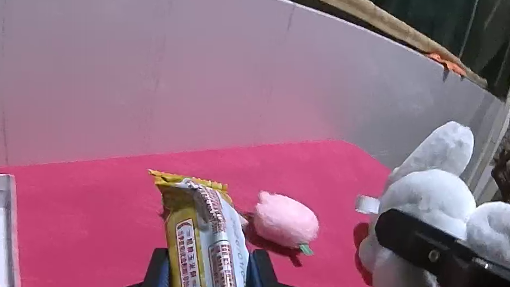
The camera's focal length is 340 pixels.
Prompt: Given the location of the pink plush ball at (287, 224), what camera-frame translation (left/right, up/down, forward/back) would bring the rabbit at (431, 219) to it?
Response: Left: 2.1 centimeters, down: 3.4 centimeters, forward: 21.8 centimeters.

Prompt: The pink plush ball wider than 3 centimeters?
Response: Yes.

